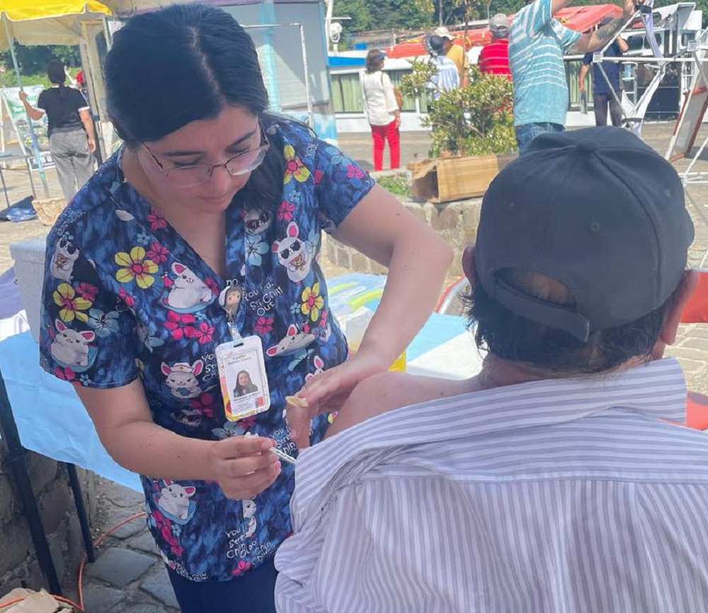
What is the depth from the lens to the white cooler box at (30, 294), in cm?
279.7
